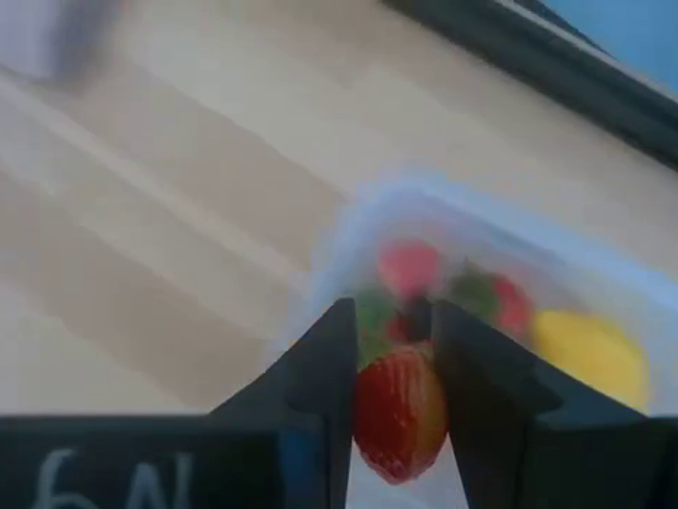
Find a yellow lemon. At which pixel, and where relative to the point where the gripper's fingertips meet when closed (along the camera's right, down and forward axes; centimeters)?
[592, 358], offset (9.5, 2.6, 8.4)

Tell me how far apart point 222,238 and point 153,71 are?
0.336ft

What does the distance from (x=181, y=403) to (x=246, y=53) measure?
0.635 ft

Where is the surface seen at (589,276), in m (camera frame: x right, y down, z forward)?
(0.130, 0.011, 0.232)

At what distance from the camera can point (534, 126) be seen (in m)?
0.24

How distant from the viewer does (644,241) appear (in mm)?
230

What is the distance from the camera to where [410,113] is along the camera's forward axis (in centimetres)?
24.5

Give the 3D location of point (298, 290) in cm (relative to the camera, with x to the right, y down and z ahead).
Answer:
(-2.1, 1.9, 24.5)

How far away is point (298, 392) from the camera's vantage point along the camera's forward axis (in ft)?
0.21

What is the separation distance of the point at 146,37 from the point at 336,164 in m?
0.13

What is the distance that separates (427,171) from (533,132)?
0.06 m

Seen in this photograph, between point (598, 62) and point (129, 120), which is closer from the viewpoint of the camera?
point (598, 62)

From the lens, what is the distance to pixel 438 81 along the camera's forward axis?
0.802 ft

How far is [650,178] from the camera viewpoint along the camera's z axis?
0.23 m

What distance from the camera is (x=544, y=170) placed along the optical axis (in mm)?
237

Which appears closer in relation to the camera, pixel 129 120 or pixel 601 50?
pixel 601 50

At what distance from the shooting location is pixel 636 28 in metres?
0.23
